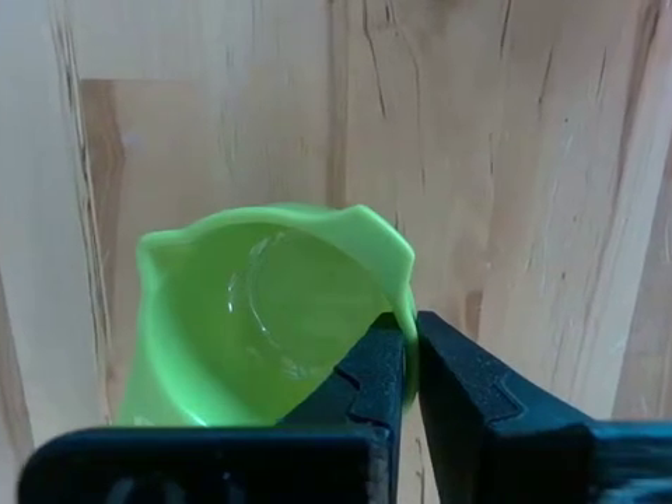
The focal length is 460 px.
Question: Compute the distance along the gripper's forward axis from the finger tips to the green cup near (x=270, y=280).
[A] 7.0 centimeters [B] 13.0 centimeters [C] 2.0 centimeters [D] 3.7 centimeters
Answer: C

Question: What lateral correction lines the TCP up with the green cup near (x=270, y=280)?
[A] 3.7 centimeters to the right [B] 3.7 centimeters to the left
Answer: B

